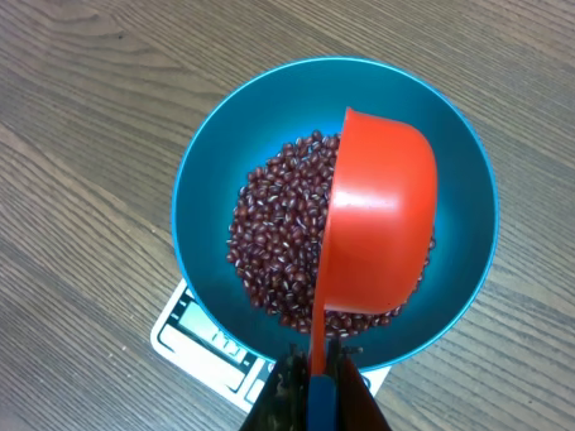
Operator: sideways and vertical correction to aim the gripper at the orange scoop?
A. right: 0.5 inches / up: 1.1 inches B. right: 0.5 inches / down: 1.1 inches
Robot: A
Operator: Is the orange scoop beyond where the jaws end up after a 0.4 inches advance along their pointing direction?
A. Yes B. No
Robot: A
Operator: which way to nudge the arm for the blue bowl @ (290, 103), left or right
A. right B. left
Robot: B
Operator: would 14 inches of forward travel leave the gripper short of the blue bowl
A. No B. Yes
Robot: A
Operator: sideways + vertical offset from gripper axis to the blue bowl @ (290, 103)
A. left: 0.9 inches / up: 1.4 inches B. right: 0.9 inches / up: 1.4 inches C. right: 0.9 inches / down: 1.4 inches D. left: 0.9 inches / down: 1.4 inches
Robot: A
